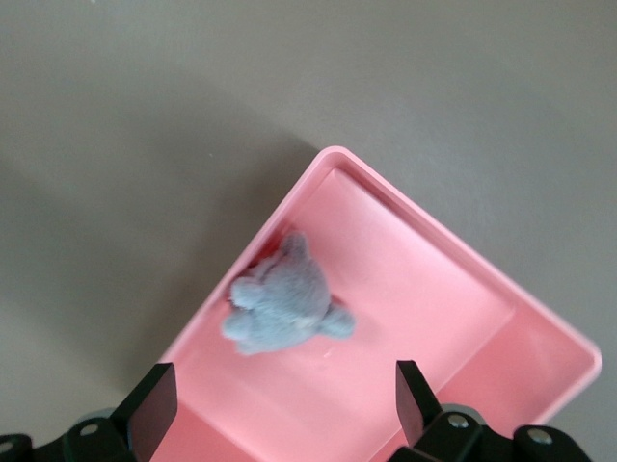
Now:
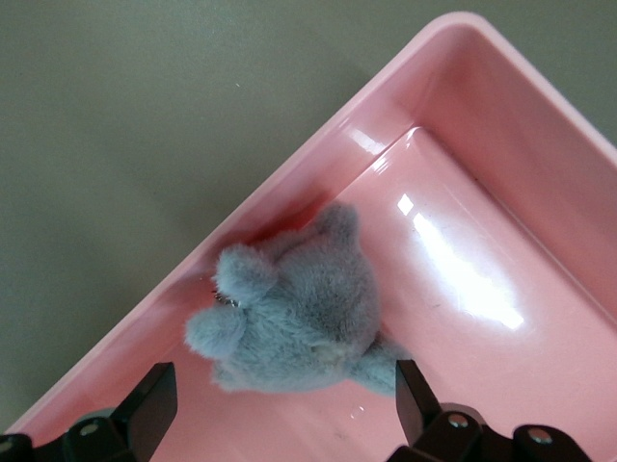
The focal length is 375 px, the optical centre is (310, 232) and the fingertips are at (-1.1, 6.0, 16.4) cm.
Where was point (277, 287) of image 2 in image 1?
[265, 295]
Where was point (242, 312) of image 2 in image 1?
[249, 312]
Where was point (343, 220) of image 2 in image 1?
[297, 244]
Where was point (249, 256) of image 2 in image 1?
[247, 283]
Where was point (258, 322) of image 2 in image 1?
[259, 316]
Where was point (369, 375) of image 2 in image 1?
[329, 330]
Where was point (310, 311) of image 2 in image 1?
[286, 304]
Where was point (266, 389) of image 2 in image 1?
[270, 349]
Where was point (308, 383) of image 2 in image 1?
[293, 342]
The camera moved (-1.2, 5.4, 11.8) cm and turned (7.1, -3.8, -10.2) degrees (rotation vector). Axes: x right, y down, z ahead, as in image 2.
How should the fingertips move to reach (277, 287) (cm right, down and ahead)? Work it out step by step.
Same point in image 1: (265, 295)
Lens distortion: small
With the camera's turn undone = (265, 295) rotated by (-7.1, 3.8, 10.2) degrees = (274, 336)
Parallax in y = 336 − 287 = 49 px
Pixels from centre = 336 − 232 = 104 px
Depth = (focal length × move down − pixels from centre × move ahead) / parallax = (375 × 5.4 − 104 × 11.8) / 49 = (2025 − 1227.2) / 49 = 797.8 / 49 = 16.3 cm
Right of the camera = (x − centre x) × depth / focal length = (277 − 310) × 16.3 / 375 = -1.4 cm
Down from the camera = (y − centre y) × depth / focal length = (287 − 232) × 16.3 / 375 = 2.4 cm
From the fingertips = (right, down, depth) − fingertips = (-1.4, 2.4, 16.3) − (-1.1, 6.0, 16.4) = (-0.3, -3.6, -0.1) cm
Between the fingers? no
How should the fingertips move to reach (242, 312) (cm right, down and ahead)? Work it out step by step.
Same point in image 1: (249, 312)
Lens distortion: small
With the camera's turn undone = (249, 312) rotated by (-7.1, 3.8, 10.2) degrees = (255, 351)
Parallax in y = 351 − 312 = 39 px
Pixels from centre = 351 − 232 = 119 px
Depth = (focal length × move down − pixels from centre × move ahead) / parallax = (375 × 5.4 − 119 × 11.8) / 39 = (2025 − 1404.2) / 39 = 620.8 / 39 = 15.9 cm
Right of the camera = (x − centre x) × depth / focal length = (242 − 310) × 15.9 / 375 = -2.9 cm
Down from the camera = (y − centre y) × depth / focal length = (312 − 232) × 15.9 / 375 = 3.4 cm
From the fingertips = (right, down, depth) − fingertips = (-2.9, 3.4, 15.9) − (-1.1, 6.0, 16.4) = (-1.8, -2.6, -0.5) cm
Between the fingers? no
